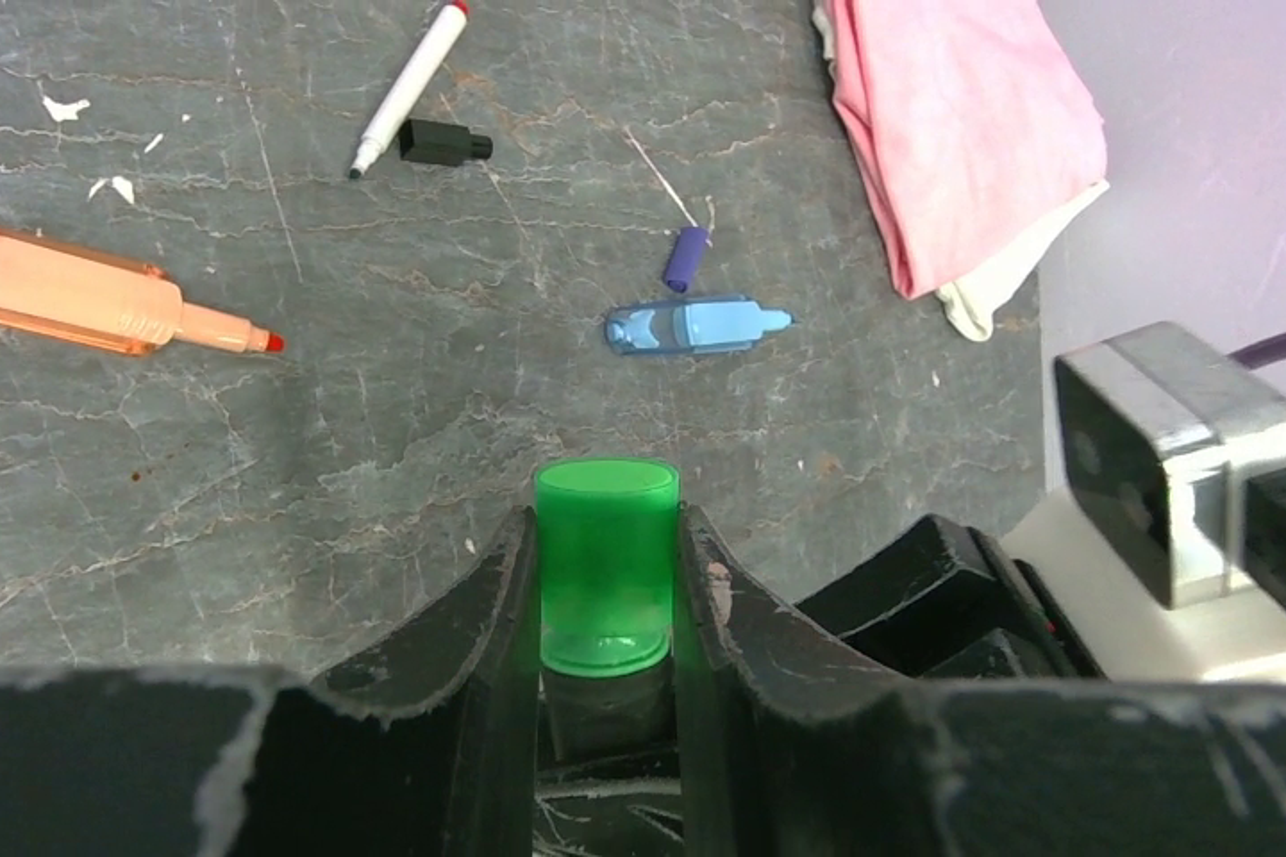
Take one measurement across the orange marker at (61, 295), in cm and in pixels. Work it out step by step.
Actual size ≈ 2.6 cm
Opposite edges: (51, 336), (74, 245)
Size in the image = √((74 − 51)² + (336 − 245)²) = 94 px
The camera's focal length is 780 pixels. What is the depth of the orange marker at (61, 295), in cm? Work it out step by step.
Distance = focal length × actual size ÷ size in the image = 780 × 2.6 ÷ 94 = 21.6 cm
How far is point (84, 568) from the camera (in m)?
0.216
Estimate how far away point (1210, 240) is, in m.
0.535
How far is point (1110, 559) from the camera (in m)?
0.160
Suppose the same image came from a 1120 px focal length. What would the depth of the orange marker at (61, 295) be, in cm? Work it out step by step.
Distance = focal length × actual size ÷ size in the image = 1120 × 2.6 ÷ 94 = 31.0 cm
